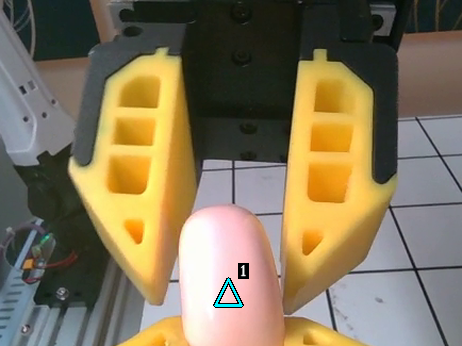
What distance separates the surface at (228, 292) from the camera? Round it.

About 8 centimetres.

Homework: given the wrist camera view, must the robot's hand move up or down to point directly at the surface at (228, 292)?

Up.

